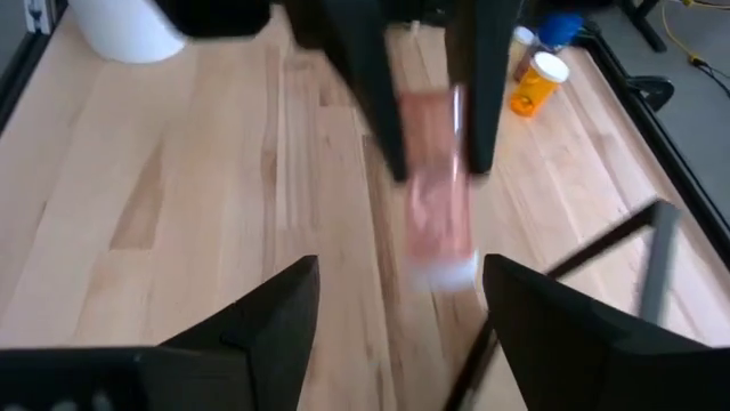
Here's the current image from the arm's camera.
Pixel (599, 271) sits 0.373 m from the camera.
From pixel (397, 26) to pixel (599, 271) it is 0.398 m.
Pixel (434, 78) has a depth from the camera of 0.476 m.
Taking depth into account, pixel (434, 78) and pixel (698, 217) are 0.364 m apart.
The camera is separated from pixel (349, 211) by 0.344 m.
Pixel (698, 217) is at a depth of 0.444 m.
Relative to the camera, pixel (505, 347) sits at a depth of 0.092 m.
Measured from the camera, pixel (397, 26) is 0.515 m away.
